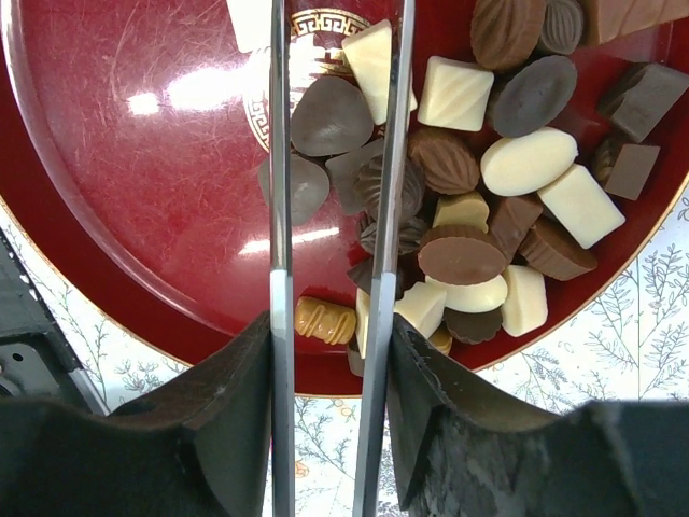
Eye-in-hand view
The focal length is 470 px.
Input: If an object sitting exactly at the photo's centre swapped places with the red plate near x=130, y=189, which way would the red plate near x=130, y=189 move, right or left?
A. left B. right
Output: B.
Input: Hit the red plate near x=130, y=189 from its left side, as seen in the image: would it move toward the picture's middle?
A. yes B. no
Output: A.
